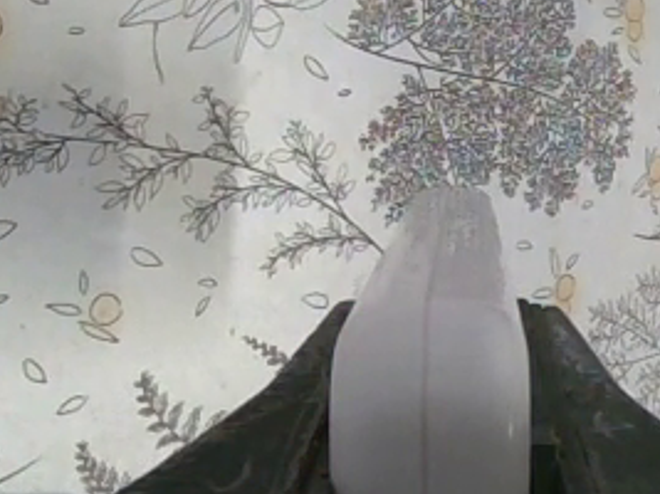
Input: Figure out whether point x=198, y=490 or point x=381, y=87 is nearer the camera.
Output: point x=198, y=490
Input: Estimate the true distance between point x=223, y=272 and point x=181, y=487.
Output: 6.7 inches
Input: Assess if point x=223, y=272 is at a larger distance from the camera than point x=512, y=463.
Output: yes
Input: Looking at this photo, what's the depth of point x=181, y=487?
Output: 3.5 inches
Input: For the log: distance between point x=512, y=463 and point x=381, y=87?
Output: 8.0 inches
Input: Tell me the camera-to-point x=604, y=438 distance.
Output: 3.8 inches
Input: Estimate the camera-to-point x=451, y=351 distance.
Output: 3.4 inches
